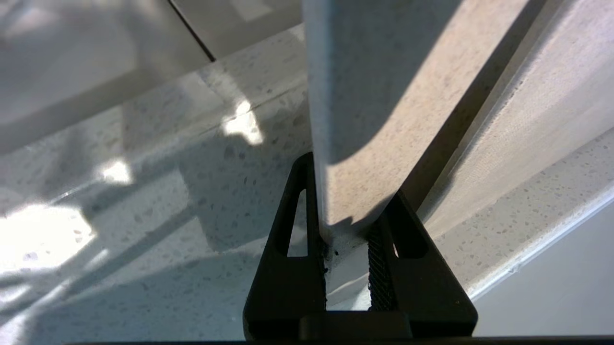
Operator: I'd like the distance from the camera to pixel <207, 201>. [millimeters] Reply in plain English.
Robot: It's about 111 mm away.
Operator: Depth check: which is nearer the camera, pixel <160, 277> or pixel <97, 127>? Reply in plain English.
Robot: Pixel <97, 127>, by the look of it.
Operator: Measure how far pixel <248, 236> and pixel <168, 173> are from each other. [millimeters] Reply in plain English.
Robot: About 47 mm apart.
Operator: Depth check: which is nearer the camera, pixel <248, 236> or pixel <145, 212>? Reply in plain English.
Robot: Pretty sure it's pixel <145, 212>.
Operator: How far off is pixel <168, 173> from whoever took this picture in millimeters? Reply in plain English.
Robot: I'd say 98 mm.
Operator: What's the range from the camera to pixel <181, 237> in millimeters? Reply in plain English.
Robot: Somewhere near 116 mm.
